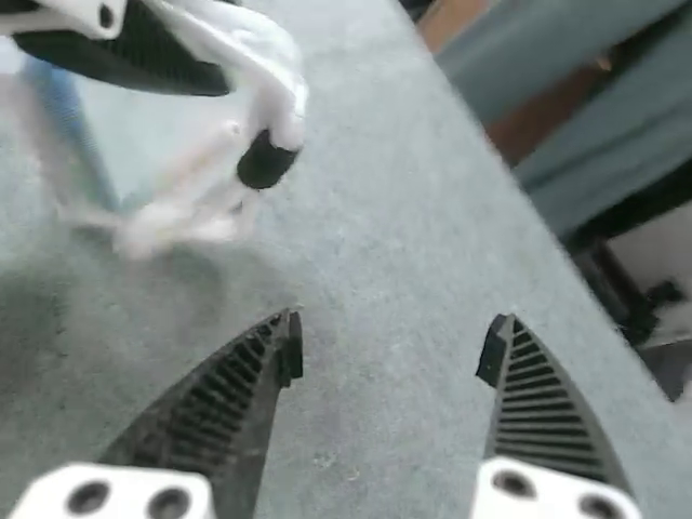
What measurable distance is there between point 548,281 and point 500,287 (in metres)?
0.070

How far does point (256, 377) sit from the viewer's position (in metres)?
0.108

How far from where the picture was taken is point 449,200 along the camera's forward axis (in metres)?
0.494

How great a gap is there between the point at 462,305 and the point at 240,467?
0.379 metres

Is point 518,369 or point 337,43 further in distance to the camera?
point 337,43

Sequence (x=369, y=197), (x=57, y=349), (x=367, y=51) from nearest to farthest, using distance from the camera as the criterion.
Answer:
(x=57, y=349)
(x=369, y=197)
(x=367, y=51)

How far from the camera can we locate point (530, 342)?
116 millimetres

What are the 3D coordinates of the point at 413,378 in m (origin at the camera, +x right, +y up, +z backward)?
(0.059, -0.099, -0.390)

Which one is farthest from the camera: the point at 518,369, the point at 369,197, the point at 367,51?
the point at 367,51

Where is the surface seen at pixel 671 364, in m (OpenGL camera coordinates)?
(0.905, -0.302, -1.339)

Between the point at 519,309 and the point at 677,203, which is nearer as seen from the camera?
the point at 519,309

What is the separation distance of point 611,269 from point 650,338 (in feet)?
1.025

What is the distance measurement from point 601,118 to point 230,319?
90.0 centimetres

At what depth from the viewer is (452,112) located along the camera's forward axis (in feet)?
1.824

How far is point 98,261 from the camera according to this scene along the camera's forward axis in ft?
1.064

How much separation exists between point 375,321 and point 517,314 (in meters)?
0.158

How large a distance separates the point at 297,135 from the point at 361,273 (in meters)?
0.211

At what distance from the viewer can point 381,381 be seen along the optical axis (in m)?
0.376

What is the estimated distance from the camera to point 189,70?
0.164 metres

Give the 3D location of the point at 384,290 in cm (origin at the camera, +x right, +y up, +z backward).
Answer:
(3.8, -3.1, -41.3)

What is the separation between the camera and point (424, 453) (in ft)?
1.204

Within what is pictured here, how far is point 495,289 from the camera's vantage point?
471mm
